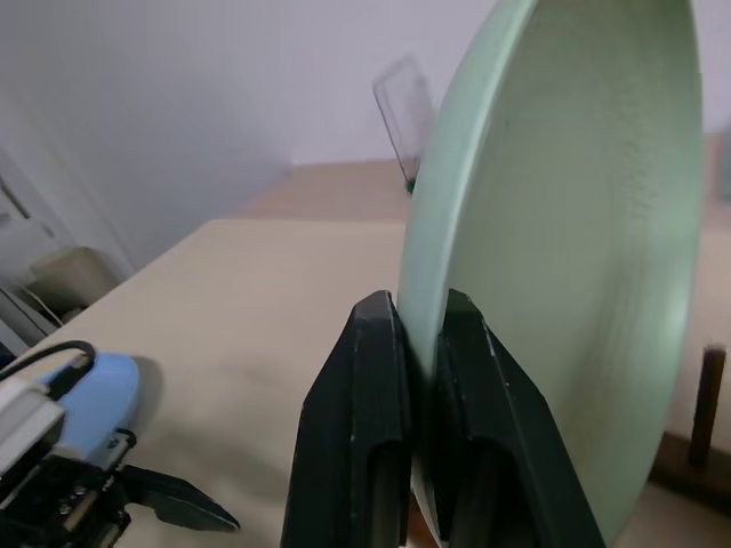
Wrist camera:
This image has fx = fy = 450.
Which one is closer to the lens, the surface at (x=451, y=140) or the surface at (x=637, y=367), in this image?
A) the surface at (x=451, y=140)
B) the surface at (x=637, y=367)
=> A)
Looking at this photo, what's the depth of the surface at (x=572, y=434)?
A) 6 centimetres
B) 4 centimetres
C) 10 centimetres
D) 17 centimetres
=> D)
Tell me how far into the scene the surface at (x=440, y=190) sits, measured from the camera.
A) 5 centimetres
B) 10 centimetres
C) 3 centimetres
D) 7 centimetres
=> D)
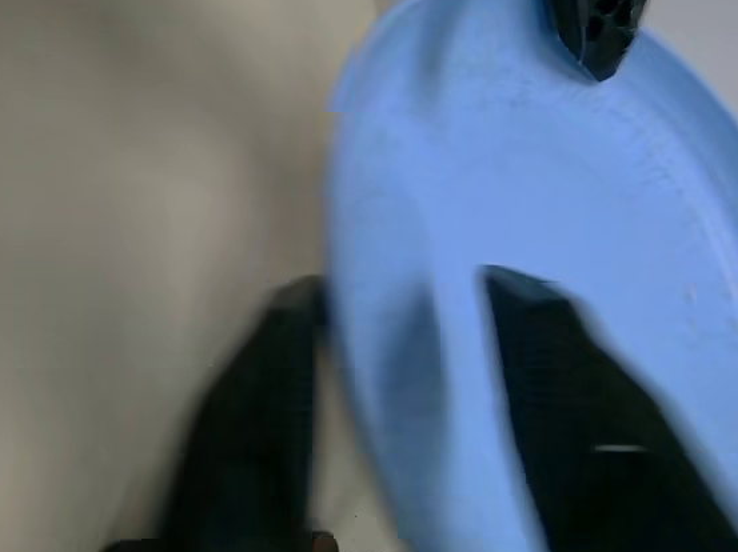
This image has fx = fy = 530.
Which one is closer to the lens, the surface at (x=634, y=131) or the surface at (x=202, y=294), in this image?
A) the surface at (x=202, y=294)
B) the surface at (x=634, y=131)
=> B)
Looking at this photo, what's the depth of the surface at (x=529, y=160)?
A) 10 centimetres
B) 16 centimetres
C) 26 centimetres
=> B)
Tell me how far into the scene the surface at (x=458, y=110) sits, measured from the camera.
A) 7 centimetres
B) 14 centimetres
C) 3 centimetres
=> B)
